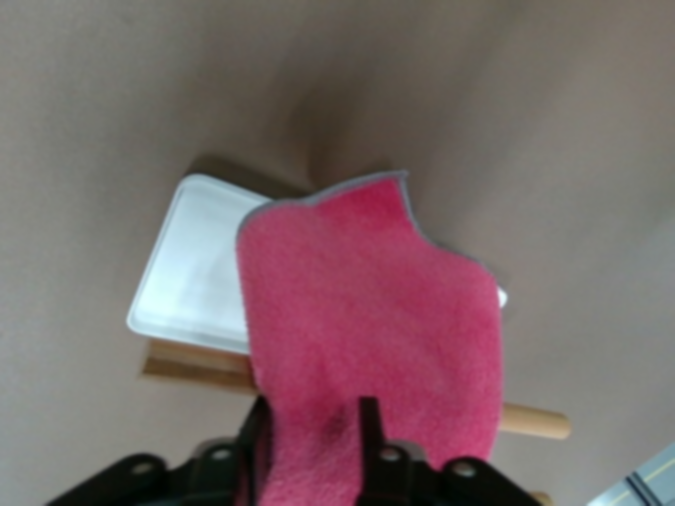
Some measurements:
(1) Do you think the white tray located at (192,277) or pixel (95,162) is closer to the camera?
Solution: pixel (95,162)
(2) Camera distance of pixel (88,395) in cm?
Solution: 28.4
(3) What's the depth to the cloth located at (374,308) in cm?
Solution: 18.6
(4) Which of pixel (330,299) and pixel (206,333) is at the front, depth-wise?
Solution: pixel (330,299)
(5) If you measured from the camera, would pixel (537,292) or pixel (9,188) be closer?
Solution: pixel (9,188)
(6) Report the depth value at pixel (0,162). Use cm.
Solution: 19.1
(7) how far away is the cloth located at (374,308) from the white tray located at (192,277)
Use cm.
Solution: 11.6
